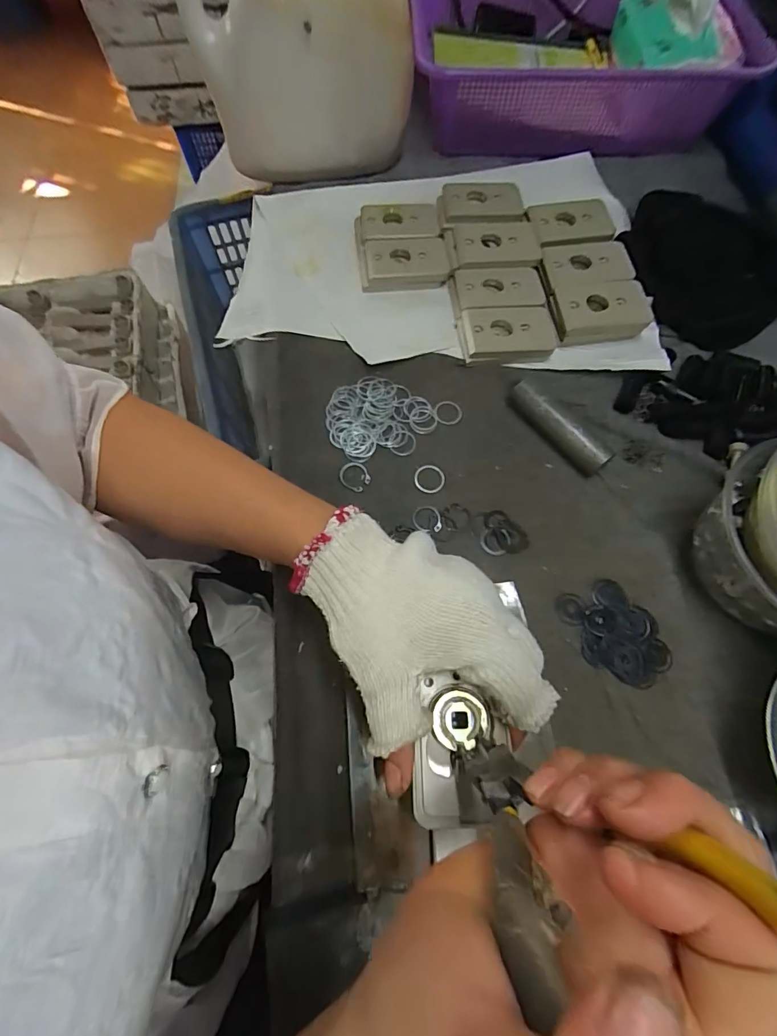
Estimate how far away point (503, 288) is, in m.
0.418
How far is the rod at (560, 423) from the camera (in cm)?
36.1
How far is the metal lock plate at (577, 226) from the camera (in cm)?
44.3
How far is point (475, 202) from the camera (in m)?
0.443
